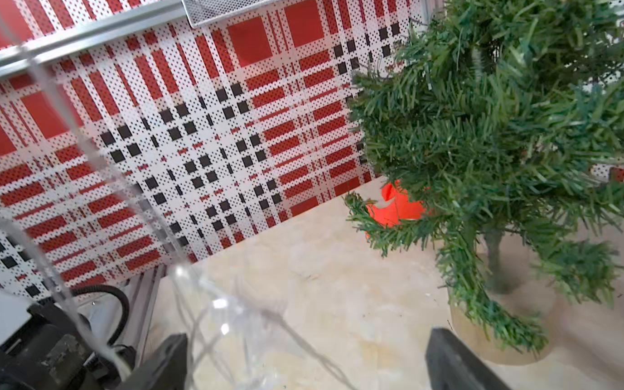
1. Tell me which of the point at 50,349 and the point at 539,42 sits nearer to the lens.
Of the point at 50,349 and the point at 539,42, the lower depth value goes to the point at 539,42.
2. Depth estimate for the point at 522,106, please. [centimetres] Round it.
From the lens, the point at 522,106 is about 18 cm away.
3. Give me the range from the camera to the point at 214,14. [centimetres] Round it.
The depth of the point at 214,14 is 51 cm.
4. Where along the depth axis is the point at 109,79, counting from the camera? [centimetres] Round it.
Seen from the camera, the point at 109,79 lies at a depth of 52 cm.
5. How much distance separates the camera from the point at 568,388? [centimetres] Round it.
The distance between the lens and the point at 568,388 is 27 cm.
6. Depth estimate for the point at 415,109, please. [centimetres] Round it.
The point at 415,109 sits 25 cm from the camera.
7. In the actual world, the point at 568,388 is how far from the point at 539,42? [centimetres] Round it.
The estimated distance from the point at 539,42 to the point at 568,388 is 27 cm.
